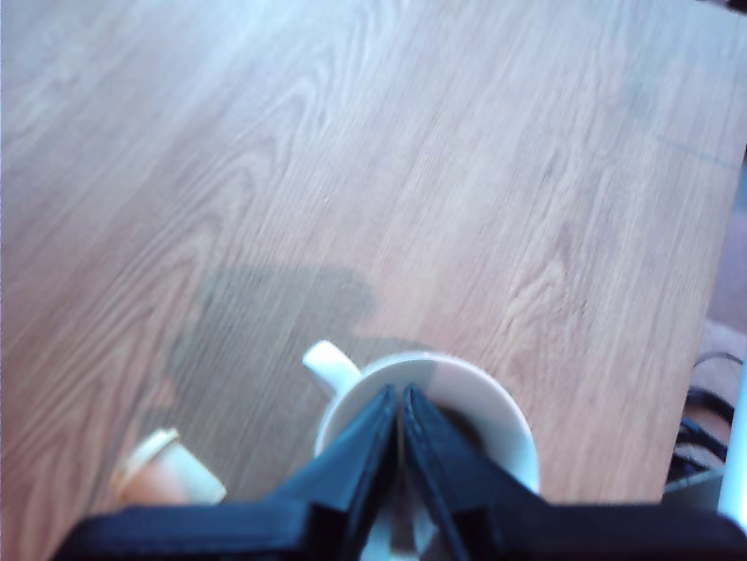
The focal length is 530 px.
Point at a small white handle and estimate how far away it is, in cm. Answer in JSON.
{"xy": [335, 373], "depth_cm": 21.4}
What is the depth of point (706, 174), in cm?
33.9
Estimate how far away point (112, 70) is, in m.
0.366
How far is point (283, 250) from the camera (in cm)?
31.3
